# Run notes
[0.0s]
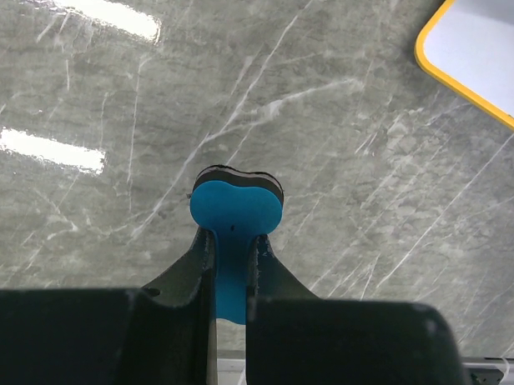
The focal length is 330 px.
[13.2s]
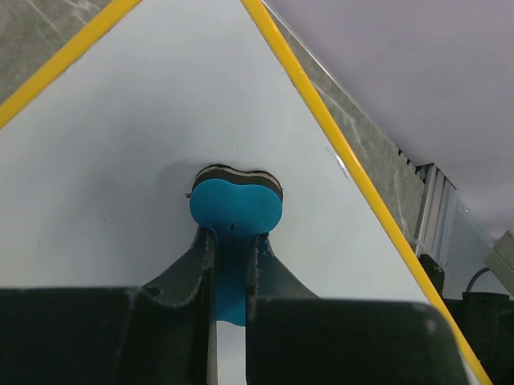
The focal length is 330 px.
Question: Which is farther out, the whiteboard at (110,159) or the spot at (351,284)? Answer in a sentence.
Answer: Of the whiteboard at (110,159) and the spot at (351,284), the one sitting further away is the spot at (351,284).

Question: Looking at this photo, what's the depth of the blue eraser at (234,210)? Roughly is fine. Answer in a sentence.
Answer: From the lens, the blue eraser at (234,210) is about 5 in away.

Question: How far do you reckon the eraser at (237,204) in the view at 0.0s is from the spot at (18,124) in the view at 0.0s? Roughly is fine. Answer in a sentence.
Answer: Between the eraser at (237,204) in the view at 0.0s and the spot at (18,124) in the view at 0.0s, the distance is 8 in.

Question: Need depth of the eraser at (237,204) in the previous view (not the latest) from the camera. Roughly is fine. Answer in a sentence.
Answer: The eraser at (237,204) in the previous view (not the latest) appears at a camera distance of 5 in.

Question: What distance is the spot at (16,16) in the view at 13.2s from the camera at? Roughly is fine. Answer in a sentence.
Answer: From the lens, the spot at (16,16) in the view at 13.2s is about 11 in away.

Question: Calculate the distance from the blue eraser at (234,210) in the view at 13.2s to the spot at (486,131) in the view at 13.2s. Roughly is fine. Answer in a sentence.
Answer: The blue eraser at (234,210) in the view at 13.2s and the spot at (486,131) in the view at 13.2s are 23 in apart.

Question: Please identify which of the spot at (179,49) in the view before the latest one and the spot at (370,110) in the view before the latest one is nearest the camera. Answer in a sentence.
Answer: Between the spot at (179,49) in the view before the latest one and the spot at (370,110) in the view before the latest one, the lens is nearest to the spot at (179,49) in the view before the latest one.

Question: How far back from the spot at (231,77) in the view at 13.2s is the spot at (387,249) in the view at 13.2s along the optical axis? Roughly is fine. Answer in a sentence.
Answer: The depth of the spot at (387,249) in the view at 13.2s exceeds that of the spot at (231,77) in the view at 13.2s by 1 in.

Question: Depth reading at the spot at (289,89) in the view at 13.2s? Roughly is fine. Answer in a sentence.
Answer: The estimated depth of the spot at (289,89) in the view at 13.2s from the camera is 5 in.

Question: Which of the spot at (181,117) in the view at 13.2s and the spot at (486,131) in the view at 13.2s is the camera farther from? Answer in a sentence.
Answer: Seen from the camera, of the spot at (181,117) in the view at 13.2s and the spot at (486,131) in the view at 13.2s the further one is the spot at (486,131) in the view at 13.2s.

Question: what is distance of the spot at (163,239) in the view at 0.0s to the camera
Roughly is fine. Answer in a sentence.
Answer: The photo places the spot at (163,239) in the view at 0.0s at a depth of 12 in.

